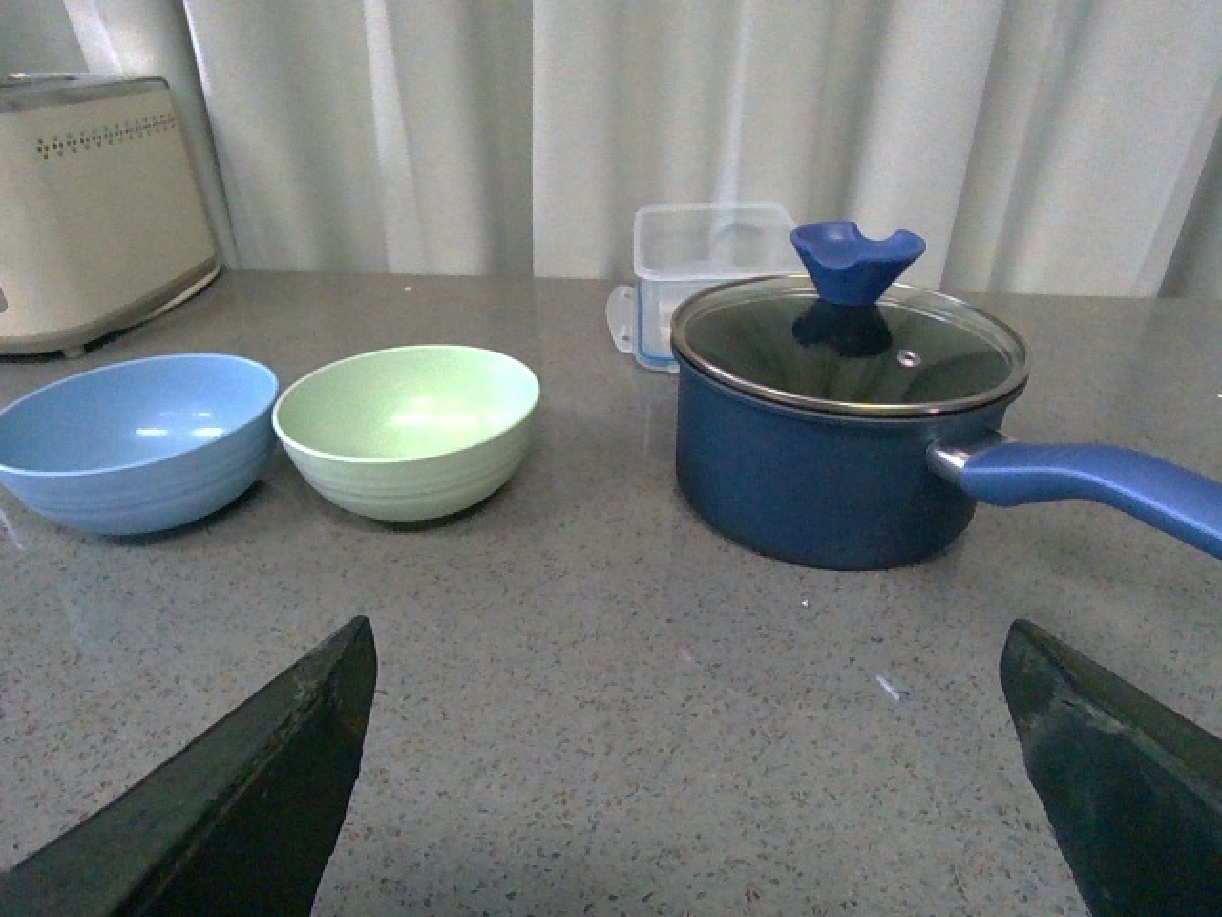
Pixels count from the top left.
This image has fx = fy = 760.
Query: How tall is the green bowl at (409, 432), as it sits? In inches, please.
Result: I'd say 2.2 inches.
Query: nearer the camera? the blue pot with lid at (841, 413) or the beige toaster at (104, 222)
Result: The blue pot with lid, it seems.
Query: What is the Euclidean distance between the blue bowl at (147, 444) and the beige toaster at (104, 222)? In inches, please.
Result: It comes to 10.9 inches.
